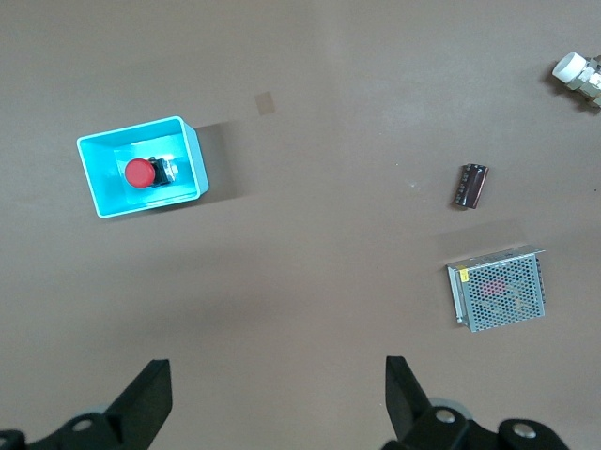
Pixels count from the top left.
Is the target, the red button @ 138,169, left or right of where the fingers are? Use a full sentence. The side of the gripper that the red button @ 138,169 is on is the left.
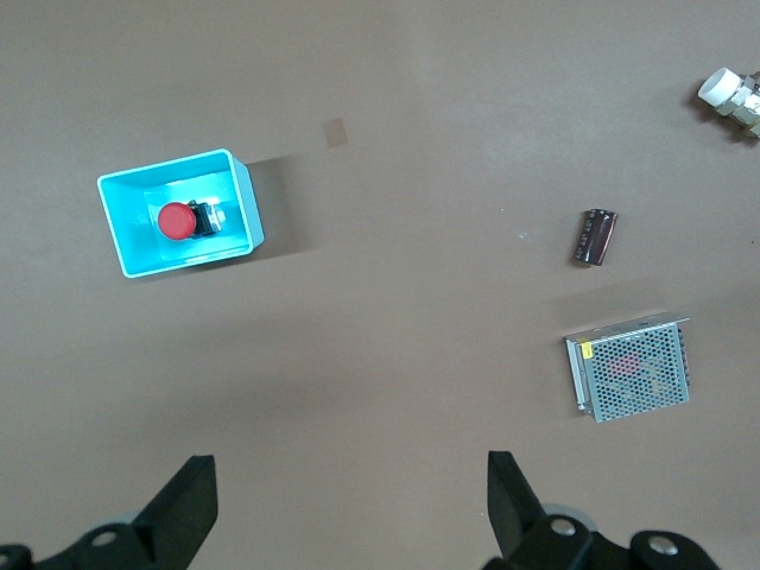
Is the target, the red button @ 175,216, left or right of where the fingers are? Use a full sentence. The side of the gripper that the red button @ 175,216 is on is the left.
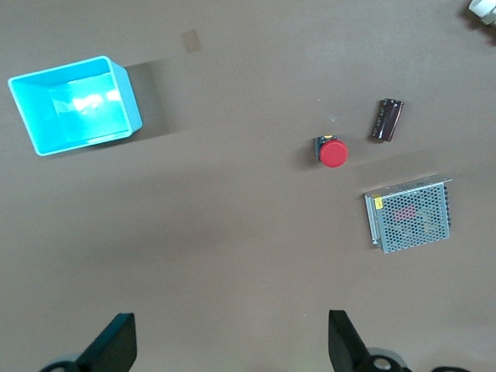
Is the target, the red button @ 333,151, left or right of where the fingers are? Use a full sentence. The side of the gripper that the red button @ 333,151 is on is the right.
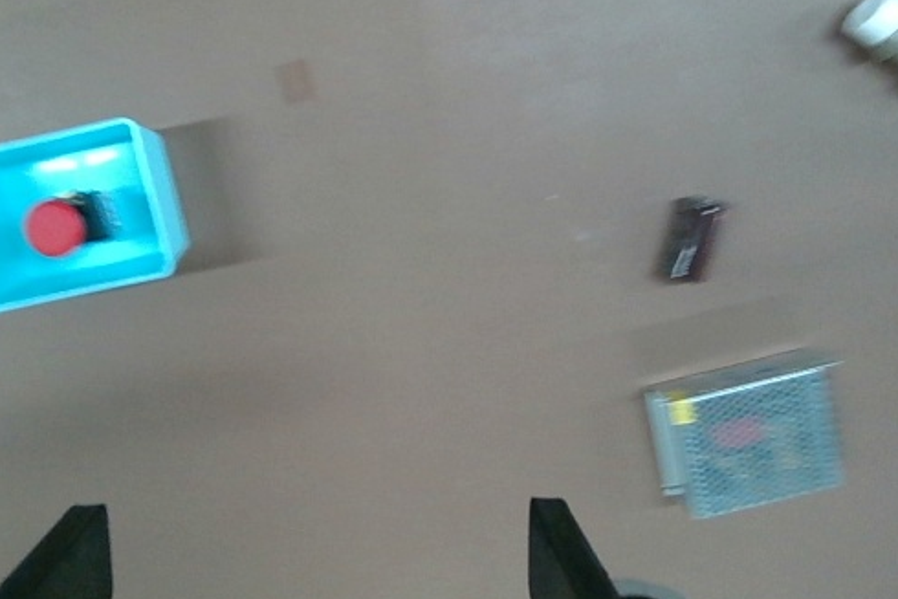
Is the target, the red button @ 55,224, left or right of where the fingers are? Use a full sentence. The side of the gripper that the red button @ 55,224 is on is the left.
